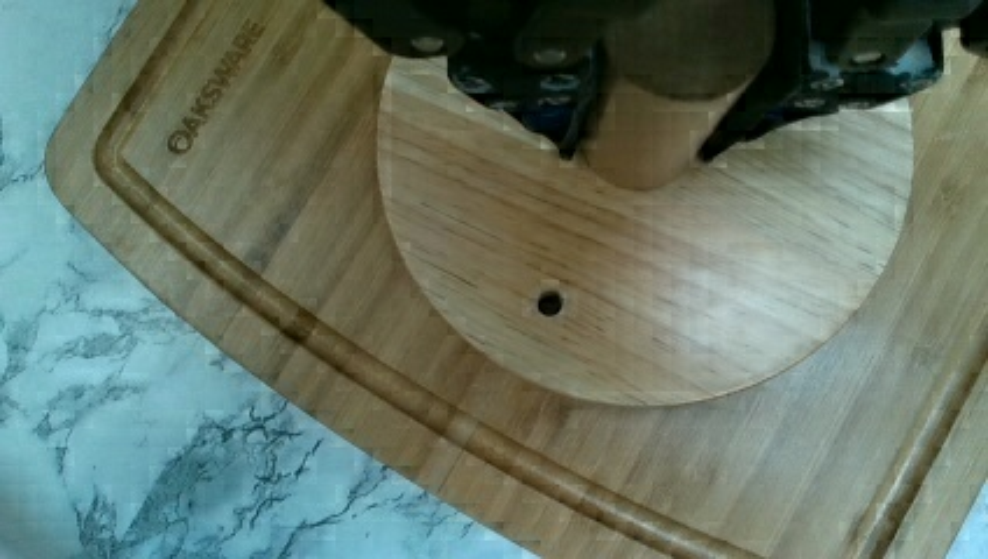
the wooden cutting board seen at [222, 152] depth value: 0.23 m
